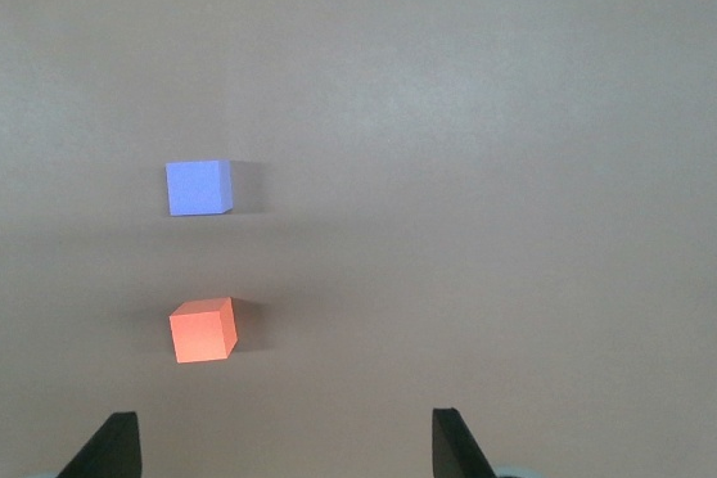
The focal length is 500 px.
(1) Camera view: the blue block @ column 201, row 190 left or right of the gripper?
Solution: Left.
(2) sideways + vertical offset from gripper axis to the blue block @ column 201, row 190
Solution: 0.119 m to the left; 0.065 m up.
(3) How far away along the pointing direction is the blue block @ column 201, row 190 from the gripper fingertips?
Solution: Roughly 0.408 m.
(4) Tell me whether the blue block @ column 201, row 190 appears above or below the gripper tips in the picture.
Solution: Above.
